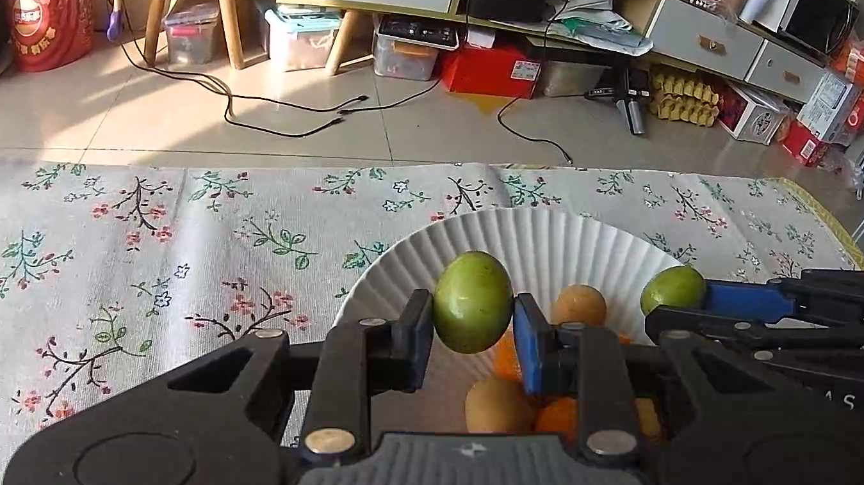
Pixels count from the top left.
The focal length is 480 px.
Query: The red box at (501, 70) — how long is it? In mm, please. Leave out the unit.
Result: 235
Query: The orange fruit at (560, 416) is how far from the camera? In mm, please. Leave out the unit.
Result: 159
